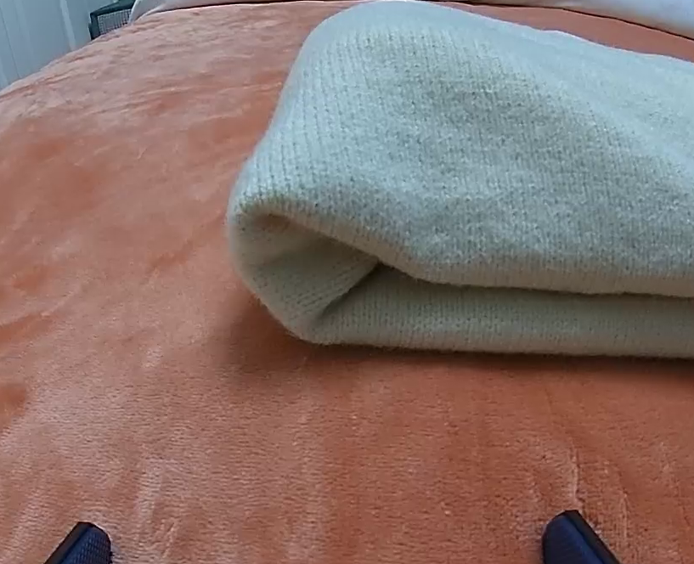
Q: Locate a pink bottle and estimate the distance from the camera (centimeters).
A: pink bottle not found
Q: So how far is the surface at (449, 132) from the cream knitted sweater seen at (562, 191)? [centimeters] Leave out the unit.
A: 3.3
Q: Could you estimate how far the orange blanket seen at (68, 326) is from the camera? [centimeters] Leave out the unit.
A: 15.0
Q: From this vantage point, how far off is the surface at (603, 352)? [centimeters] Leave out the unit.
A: 13.0
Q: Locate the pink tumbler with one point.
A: not in this picture
